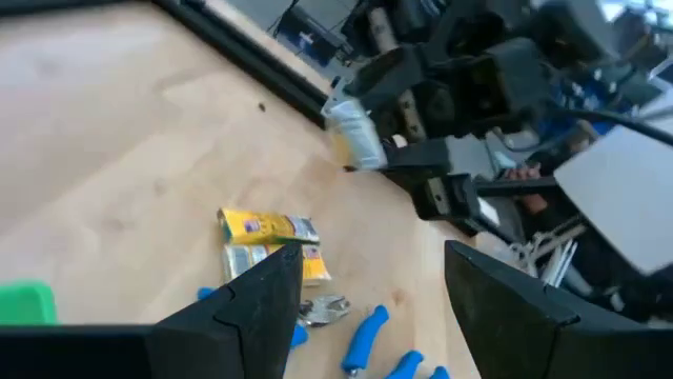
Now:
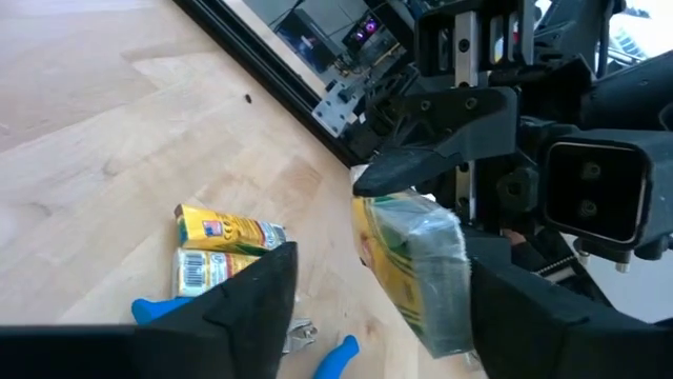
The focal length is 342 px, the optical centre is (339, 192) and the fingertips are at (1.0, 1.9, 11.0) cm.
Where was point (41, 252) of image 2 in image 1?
[122, 259]
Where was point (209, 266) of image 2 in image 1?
[253, 257]
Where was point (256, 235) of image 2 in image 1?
[287, 227]
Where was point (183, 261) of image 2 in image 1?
[231, 255]
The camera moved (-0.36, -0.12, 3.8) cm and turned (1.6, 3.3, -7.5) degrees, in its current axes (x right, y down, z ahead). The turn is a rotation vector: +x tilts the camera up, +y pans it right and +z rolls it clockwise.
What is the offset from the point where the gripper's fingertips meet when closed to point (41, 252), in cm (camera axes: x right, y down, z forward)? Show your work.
Match in image 1: (122, 259)
Lens distortion: small
Corrected for the turn = (122, 259) rotated by (-1.6, -3.3, 7.5) degrees = (84, 240)
Shift in x = 84 − 41 = 43 px
Pixels from centre = 84 − 339 = -255 px
Depth = (focal length × move right − pixels from centre × move ahead) / shift = (342 × (-0.36) − (-255) × 3.8) / 43 = (-123.12 − (-969)) / 43 = 845.88 / 43 = 19.7 cm
Right of the camera ≈ -17.4 cm
Down from the camera ≈ 3.5 cm
Offset = (right, down, depth) − fingertips = (-17.4, 3.5, 19.7) − (1.0, 1.9, 11.0) = (-18.4, 1.6, 8.7) cm
Would closing now pinch that exact spot? no
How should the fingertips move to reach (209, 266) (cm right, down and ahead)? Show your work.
Match in image 1: (253, 257)
Lens distortion: small
Corrected for the turn = (253, 257) rotated by (-1.6, -3.3, 7.5) degrees = (223, 255)
Shift in x = 223 − 209 = 14 px
Pixels from centre = 223 − 339 = -116 px
Depth = (focal length × move right − pixels from centre × move ahead) / shift = (342 × (-0.36) − (-116) × 3.8) / 14 = (-123.12 − (-440.8)) / 14 = 317.68 / 14 = 22.7 cm
Right of the camera = (x − centre x) × depth / focal length = (209 − 339) × 22.7 / 342 = -8.6 cm
Down from the camera = (y − centre y) × depth / focal length = (266 − 192) × 22.7 / 342 = 4.9 cm
Offset = (right, down, depth) − fingertips = (-8.6, 4.9, 22.7) − (1.0, 1.9, 11.0) = (-9.6, 3.0, 11.7) cm
Would closing now pinch that exact spot? no
